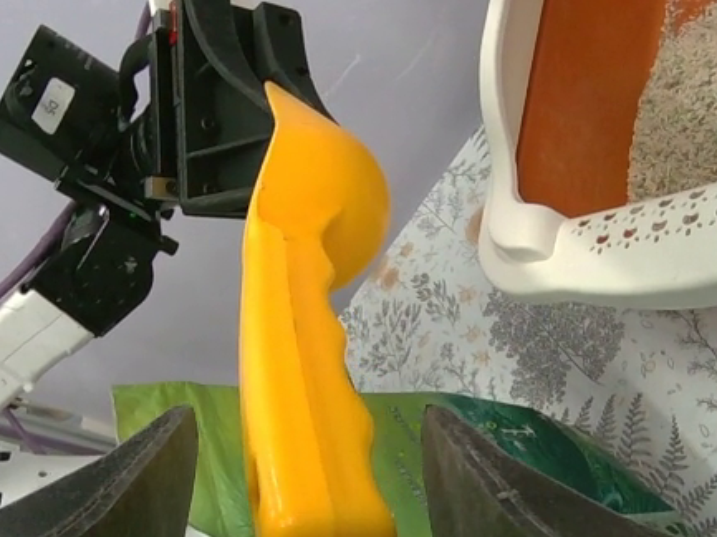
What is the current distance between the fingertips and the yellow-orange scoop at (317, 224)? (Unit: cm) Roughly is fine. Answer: Roughly 6 cm
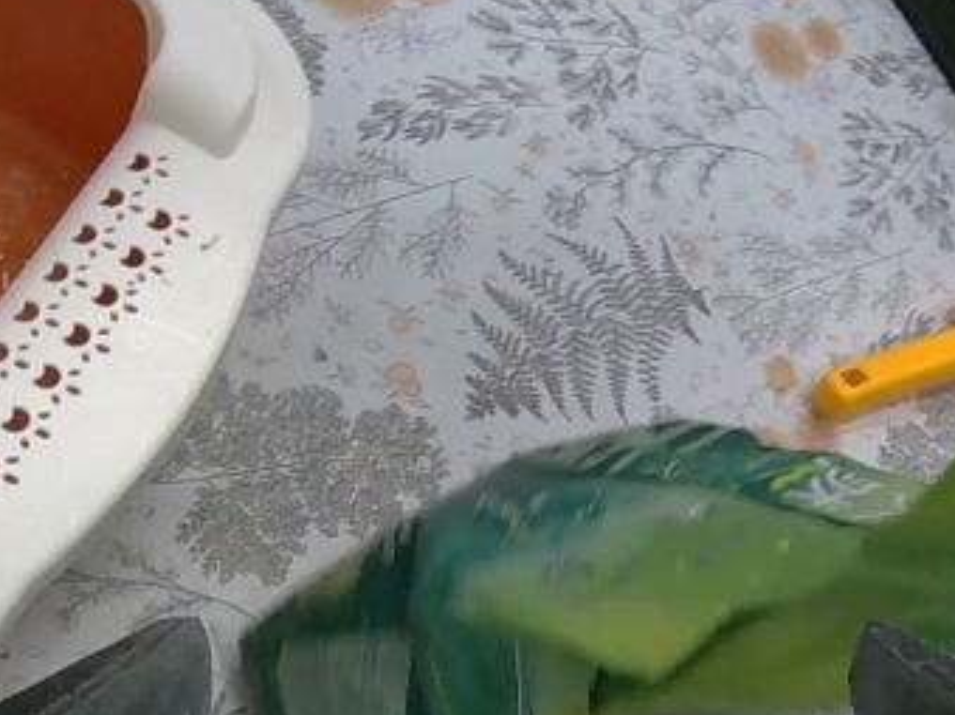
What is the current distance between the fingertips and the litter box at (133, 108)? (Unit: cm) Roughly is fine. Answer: Roughly 29 cm
